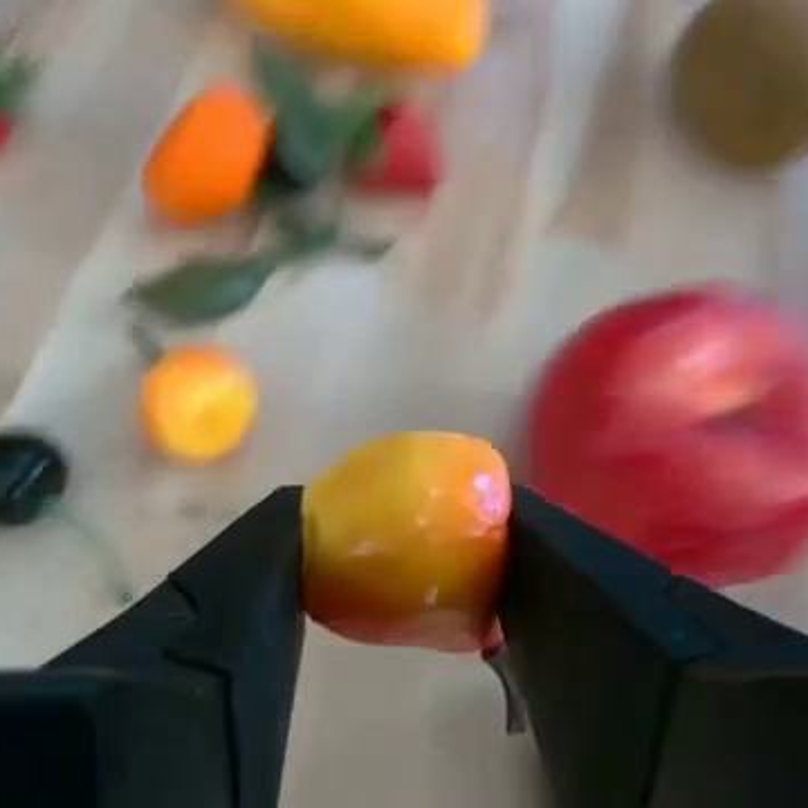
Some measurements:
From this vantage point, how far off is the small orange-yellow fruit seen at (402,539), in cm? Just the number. 8.7
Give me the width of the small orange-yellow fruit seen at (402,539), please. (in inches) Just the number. 1.0
